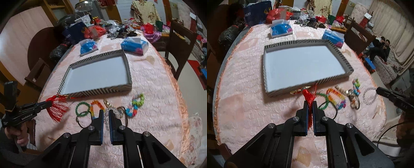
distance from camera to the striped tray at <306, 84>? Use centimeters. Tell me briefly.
That's 23.1 centimetres.

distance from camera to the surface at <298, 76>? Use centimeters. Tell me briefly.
That's 27.0 centimetres.

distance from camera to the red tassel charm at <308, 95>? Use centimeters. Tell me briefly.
That's 13.1 centimetres.

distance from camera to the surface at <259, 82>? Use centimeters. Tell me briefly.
That's 23.5 centimetres.

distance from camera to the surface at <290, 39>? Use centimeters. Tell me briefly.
That's 38.3 centimetres.

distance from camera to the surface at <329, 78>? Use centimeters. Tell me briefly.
That's 25.3 centimetres.

